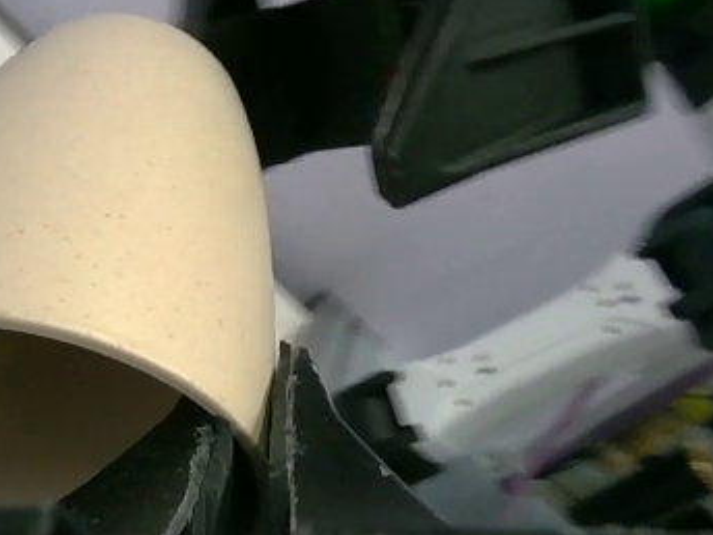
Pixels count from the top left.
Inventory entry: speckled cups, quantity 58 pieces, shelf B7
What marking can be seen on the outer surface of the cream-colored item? Small brown speckles
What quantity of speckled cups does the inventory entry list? The entry lists 58 pieces.
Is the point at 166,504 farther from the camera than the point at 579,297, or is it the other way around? The point at 579,297
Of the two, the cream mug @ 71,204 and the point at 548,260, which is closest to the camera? The cream mug @ 71,204
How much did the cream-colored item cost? Can't tell from the photo
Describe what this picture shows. A cream-colored cup with a rounded shape is held at the dark jaws of a gripper, with a blurry white object and assorted colorful items in the background.
